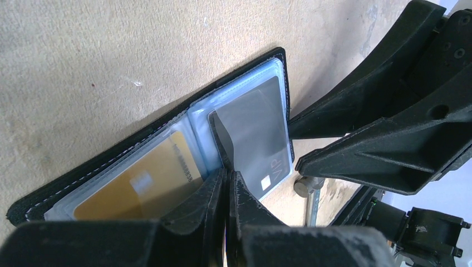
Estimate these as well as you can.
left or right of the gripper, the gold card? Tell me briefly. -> For the gold card, it's left.
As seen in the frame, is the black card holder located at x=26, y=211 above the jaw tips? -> No.
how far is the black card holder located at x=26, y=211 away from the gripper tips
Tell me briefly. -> 9.3 cm.
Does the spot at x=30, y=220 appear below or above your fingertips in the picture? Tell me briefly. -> The spot at x=30, y=220 appears below the fingertips in the picture.
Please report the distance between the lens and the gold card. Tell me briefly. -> The depth is 11.3 cm.
